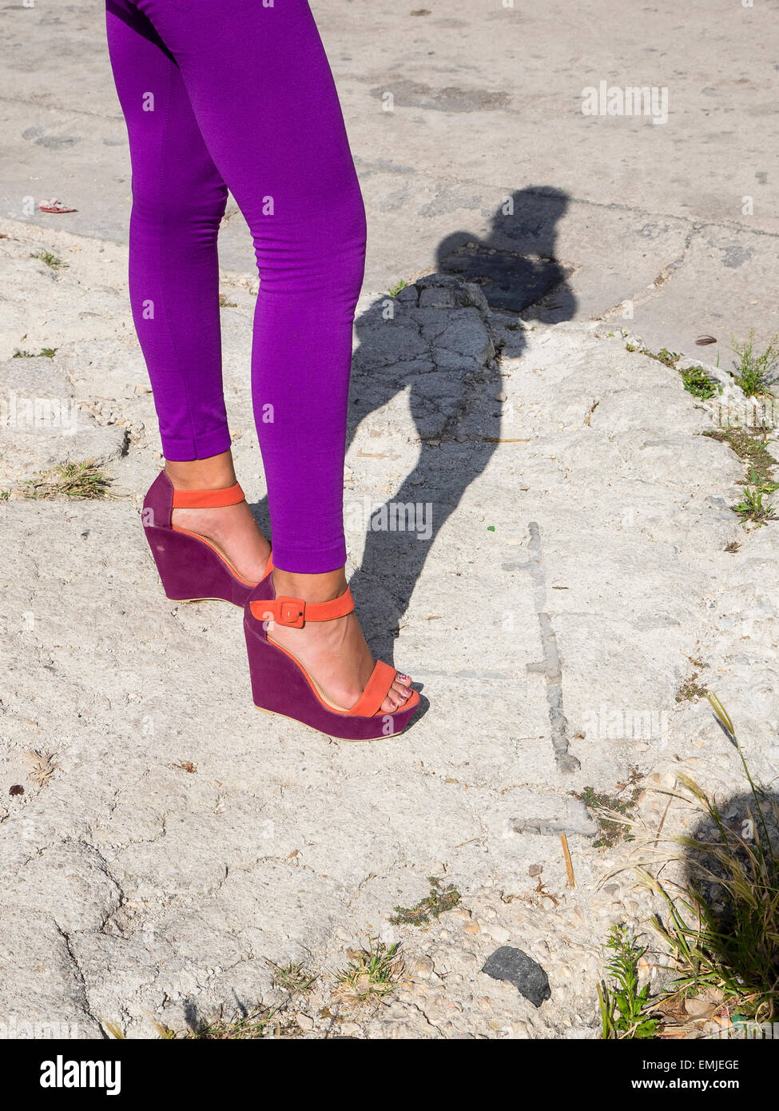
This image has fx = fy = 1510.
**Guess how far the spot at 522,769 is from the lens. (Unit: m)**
~1.764 m

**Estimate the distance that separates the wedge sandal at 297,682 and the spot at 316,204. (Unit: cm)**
~55.7 cm

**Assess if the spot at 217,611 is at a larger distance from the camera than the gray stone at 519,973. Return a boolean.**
true

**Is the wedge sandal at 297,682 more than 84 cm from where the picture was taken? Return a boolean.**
true

